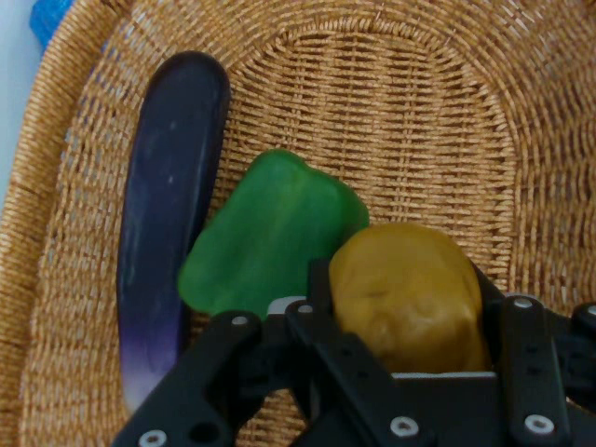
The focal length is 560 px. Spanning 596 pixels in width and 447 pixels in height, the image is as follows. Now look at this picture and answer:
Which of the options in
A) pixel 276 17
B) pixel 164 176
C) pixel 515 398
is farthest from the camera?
pixel 276 17

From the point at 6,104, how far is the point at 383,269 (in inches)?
10.53

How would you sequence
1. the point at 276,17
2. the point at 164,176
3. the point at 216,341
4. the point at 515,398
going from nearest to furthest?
the point at 515,398
the point at 216,341
the point at 164,176
the point at 276,17

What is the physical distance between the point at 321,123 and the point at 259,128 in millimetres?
30

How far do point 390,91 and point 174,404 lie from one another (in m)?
0.20

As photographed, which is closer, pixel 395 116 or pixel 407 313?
pixel 407 313

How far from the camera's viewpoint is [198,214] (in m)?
0.23

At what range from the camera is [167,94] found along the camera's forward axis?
0.773ft

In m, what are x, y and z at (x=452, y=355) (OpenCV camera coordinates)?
(0.039, 0.033, 0.143)

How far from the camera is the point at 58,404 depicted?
24.0cm

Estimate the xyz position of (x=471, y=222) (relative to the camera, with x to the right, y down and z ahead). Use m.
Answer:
(0.076, 0.000, 0.250)

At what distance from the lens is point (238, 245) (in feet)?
0.67

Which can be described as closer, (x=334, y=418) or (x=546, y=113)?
(x=334, y=418)

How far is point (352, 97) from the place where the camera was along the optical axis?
26.6 centimetres

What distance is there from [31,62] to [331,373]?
0.982 feet

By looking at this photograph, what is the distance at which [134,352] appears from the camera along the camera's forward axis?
0.22 metres

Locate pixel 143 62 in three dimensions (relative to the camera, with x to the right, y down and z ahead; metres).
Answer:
(-0.071, -0.073, 0.259)

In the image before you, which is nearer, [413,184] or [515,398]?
[515,398]

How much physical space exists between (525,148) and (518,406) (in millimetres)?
172

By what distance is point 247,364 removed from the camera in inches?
5.43

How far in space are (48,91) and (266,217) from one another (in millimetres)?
111

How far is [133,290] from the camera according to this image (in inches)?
8.78

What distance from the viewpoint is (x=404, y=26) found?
0.873 ft
